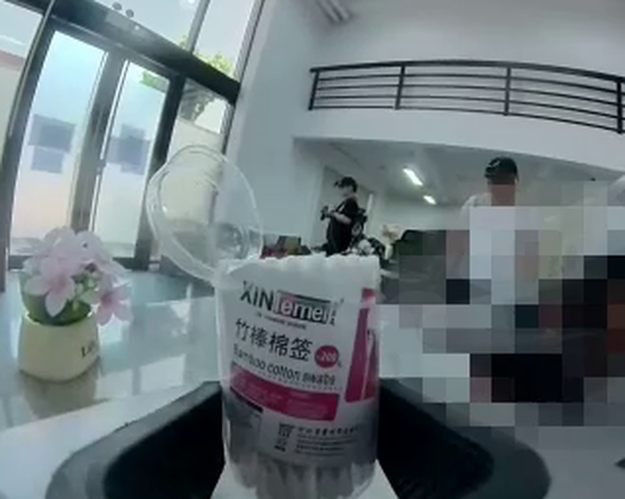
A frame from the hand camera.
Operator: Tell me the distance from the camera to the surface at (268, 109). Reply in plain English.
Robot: About 3.97 m.
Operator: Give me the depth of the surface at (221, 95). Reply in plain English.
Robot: 3.52 m from the camera.
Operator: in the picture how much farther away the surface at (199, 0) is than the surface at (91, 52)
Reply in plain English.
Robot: It's 0.75 m deeper.
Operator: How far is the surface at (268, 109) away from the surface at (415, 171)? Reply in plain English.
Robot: About 3.14 m, straight-line.
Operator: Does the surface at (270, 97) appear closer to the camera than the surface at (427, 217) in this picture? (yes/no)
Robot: yes
